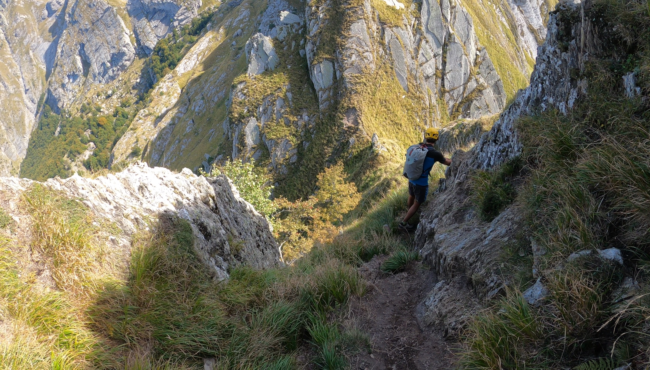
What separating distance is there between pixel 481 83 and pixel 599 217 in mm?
62106

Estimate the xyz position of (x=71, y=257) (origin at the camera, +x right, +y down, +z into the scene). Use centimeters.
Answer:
(-356, 102, 438)

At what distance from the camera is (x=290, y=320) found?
4.73 meters

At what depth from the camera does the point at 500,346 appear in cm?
317

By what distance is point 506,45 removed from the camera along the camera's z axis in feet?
221

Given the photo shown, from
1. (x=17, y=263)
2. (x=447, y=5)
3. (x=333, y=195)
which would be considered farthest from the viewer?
(x=447, y=5)

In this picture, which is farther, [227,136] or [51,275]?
[227,136]

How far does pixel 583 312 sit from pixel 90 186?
7.55m

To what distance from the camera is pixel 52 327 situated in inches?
143

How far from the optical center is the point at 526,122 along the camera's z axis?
5668mm

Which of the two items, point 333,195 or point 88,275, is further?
point 333,195

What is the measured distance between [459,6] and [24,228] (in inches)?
2728

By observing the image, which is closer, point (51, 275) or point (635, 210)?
point (635, 210)

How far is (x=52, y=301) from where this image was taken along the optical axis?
12.7 feet

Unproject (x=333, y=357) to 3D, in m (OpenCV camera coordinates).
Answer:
(0.11, 2.28, 4.14)

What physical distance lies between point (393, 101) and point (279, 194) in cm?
2535

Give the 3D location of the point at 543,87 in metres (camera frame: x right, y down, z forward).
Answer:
(4.24, -1.89, 6.07)

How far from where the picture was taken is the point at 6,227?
14.0ft

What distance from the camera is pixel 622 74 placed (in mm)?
4492

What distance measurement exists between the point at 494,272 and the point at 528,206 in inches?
41.8

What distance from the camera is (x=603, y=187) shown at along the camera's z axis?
11.9ft

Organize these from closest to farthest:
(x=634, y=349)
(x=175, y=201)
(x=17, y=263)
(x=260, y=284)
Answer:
(x=634, y=349), (x=17, y=263), (x=260, y=284), (x=175, y=201)

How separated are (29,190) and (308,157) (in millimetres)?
49067
